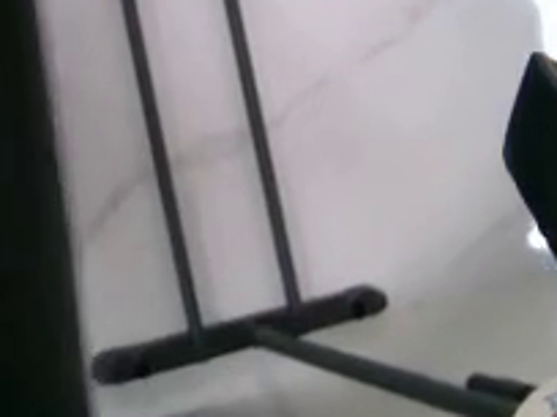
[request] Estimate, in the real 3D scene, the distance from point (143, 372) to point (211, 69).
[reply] 41.6 cm
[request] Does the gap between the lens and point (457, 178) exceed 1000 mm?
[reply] yes
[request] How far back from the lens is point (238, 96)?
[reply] 124.2 cm
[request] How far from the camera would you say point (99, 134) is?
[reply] 115.2 cm
